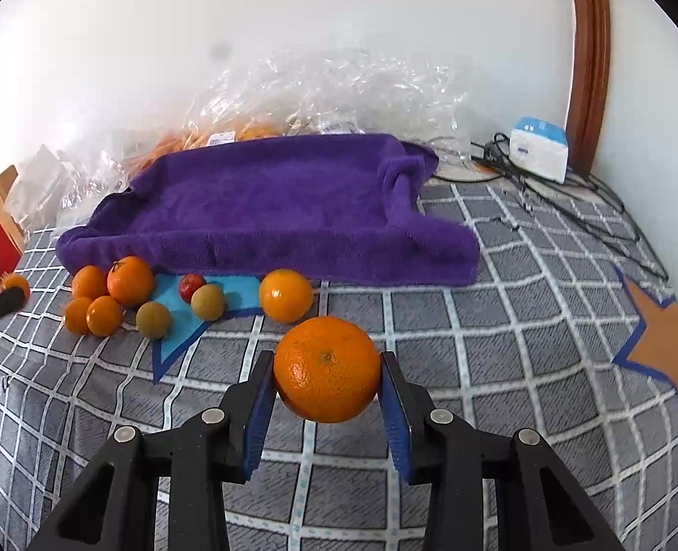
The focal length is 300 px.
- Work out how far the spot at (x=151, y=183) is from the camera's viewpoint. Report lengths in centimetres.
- 33.2cm
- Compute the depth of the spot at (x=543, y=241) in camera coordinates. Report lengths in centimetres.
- 23.1cm
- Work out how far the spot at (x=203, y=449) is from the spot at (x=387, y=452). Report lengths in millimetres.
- 101mm
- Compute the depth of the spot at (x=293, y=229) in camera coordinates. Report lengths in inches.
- 7.9in
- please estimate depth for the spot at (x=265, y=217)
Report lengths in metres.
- 0.273m
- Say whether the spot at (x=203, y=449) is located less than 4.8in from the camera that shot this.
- yes
